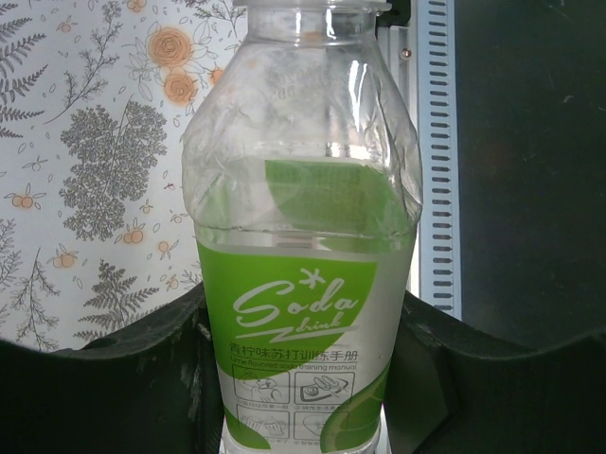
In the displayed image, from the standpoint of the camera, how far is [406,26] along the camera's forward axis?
1.222ft

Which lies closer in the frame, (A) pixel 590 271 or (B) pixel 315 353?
(B) pixel 315 353

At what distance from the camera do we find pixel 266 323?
85 millimetres

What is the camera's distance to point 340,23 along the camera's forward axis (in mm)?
74

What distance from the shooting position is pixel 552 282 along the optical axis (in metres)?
0.358

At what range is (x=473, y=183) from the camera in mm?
362

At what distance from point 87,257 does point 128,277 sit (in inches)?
1.51

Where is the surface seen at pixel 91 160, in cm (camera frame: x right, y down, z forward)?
(-18.3, -5.9, 32.4)

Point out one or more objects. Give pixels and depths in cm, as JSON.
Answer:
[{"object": "green-labelled bottle", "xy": [303, 188], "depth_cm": 7.3}]

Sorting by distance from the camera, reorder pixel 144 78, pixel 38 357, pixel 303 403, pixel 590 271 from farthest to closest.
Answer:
pixel 590 271 → pixel 144 78 → pixel 303 403 → pixel 38 357

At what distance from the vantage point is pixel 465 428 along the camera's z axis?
6.3 centimetres

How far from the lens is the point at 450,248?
1.150 ft

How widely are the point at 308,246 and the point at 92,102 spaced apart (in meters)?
0.337

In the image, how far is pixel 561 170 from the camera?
37.4 centimetres

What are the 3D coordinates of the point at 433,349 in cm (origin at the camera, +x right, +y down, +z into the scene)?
(2.6, 2.4, 7.3)

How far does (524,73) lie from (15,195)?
0.500 meters

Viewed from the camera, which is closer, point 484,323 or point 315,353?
point 315,353

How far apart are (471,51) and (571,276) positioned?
24.8 cm
